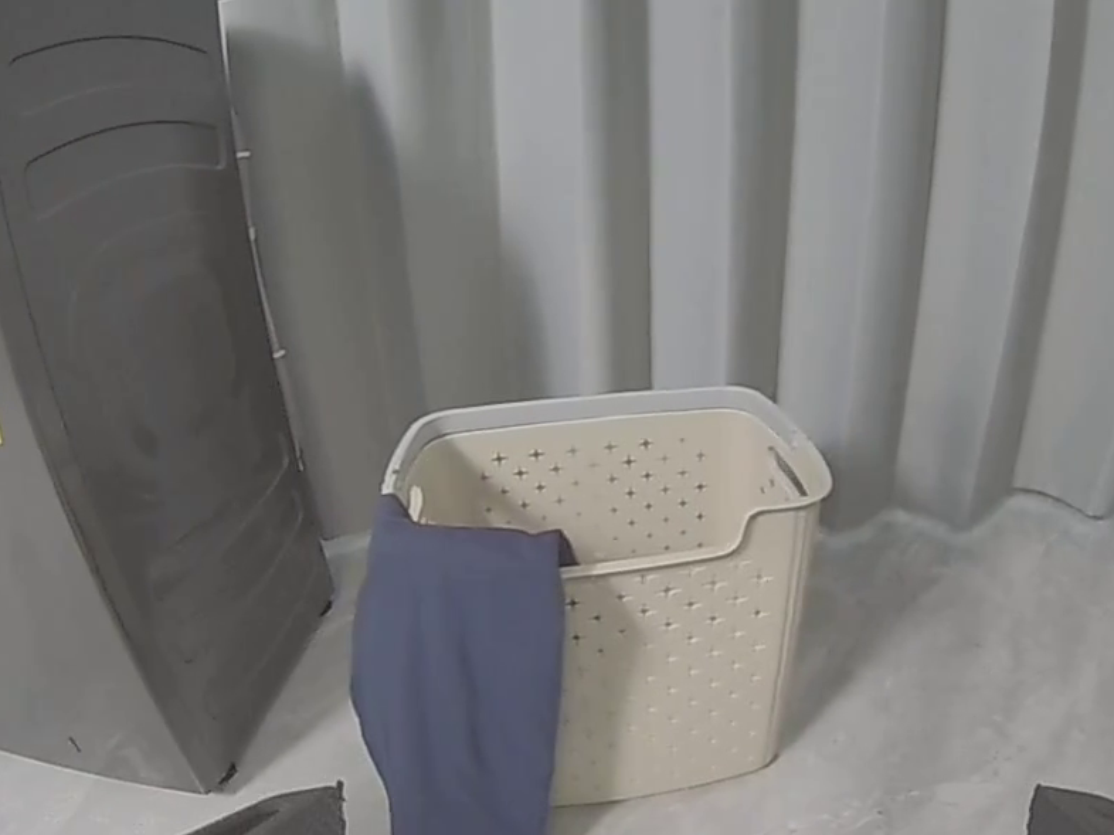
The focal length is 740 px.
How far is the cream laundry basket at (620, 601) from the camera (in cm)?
77.3
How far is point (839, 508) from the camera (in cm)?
113.9
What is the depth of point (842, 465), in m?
1.10
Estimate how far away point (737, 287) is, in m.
0.96
